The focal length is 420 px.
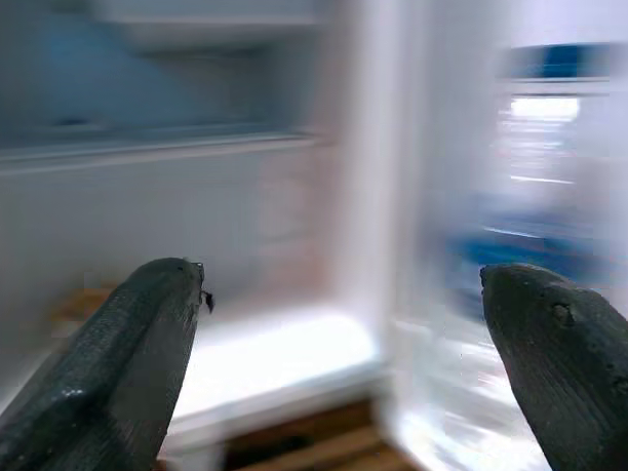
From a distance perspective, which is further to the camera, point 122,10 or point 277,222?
point 277,222

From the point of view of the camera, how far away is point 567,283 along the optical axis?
0.078 metres

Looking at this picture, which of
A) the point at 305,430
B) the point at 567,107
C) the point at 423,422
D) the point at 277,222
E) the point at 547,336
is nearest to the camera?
the point at 547,336

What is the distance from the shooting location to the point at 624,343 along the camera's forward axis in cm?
6.2

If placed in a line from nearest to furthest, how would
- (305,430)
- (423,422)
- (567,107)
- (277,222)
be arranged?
(567,107) → (423,422) → (305,430) → (277,222)

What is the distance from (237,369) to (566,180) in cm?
32.2

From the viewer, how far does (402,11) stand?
299 mm

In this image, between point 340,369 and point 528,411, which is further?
point 340,369

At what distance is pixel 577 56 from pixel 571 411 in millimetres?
137

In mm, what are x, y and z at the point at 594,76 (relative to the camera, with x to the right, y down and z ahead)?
(105, -60, 155)

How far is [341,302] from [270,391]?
14.2 centimetres

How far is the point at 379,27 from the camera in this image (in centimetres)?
32.6

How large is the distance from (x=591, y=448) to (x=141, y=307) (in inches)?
2.95

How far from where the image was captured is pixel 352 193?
41.7cm

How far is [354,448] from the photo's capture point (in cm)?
36.1

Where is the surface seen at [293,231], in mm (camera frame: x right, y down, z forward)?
(-26, -5, 528)

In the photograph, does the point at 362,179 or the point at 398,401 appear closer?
the point at 398,401

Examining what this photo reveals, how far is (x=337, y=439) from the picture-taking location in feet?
1.213

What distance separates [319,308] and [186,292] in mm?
415

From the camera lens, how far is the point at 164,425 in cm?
7.7

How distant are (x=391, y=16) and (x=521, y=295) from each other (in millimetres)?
288

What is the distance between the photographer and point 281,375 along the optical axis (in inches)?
15.24

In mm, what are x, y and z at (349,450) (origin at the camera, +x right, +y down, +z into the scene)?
(30, 186, 359)
